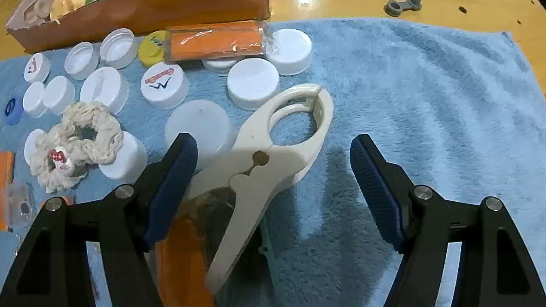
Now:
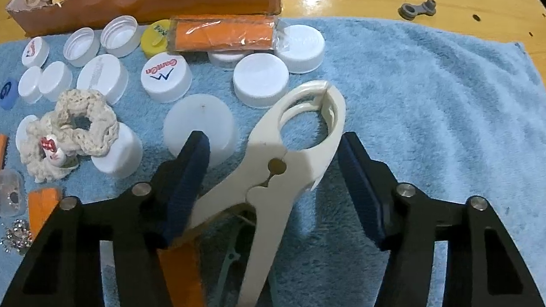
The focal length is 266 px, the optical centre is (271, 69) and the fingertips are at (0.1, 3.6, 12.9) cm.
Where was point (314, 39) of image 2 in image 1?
[302, 42]
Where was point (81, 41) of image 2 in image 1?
[81, 54]
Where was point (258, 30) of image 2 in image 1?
[248, 37]
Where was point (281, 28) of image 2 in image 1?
[270, 33]
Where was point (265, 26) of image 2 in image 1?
[254, 32]
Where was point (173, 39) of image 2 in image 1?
[168, 50]
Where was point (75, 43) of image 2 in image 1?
[76, 57]
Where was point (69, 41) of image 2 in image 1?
[70, 56]
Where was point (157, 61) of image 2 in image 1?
[155, 71]
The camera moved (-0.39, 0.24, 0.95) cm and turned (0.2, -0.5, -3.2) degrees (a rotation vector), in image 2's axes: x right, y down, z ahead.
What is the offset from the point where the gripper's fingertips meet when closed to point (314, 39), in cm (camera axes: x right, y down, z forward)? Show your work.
Same point in image 1: (302, 42)
Lens distortion: small
Corrected for the turn = (302, 42) rotated by (-0.2, 0.5, 3.2) degrees = (306, 45)
Shift in x = 306 - 314 = -8 px, too small to triangulate
Depth ~ 15.8 cm
Right of the camera = (x - centre x) * depth / focal length = (314 - 271) * 15.8 / 266 = 2.6 cm
Down from the camera = (y - centre y) * depth / focal length = (39 - 69) * 15.8 / 266 = -1.8 cm
Offset = (right, down, depth) - fingertips = (2.6, -1.8, 15.8) - (0.1, 3.6, 12.9) = (2.5, -5.4, 2.9) cm
Would the fingertips close on that exact spot? no
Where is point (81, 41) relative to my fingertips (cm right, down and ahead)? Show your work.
Same point in image 1: (81, 54)
Lens distortion: too large to triangulate
Depth ~ 16.9 cm
Right of the camera ~ -14.9 cm
Down from the camera ~ -2.2 cm
Offset = (right, down, depth) - fingertips = (-14.9, -2.2, 16.9) - (0.1, 3.6, 12.9) = (-15.0, -5.8, 4.0) cm
Would the fingertips close on that exact spot? no
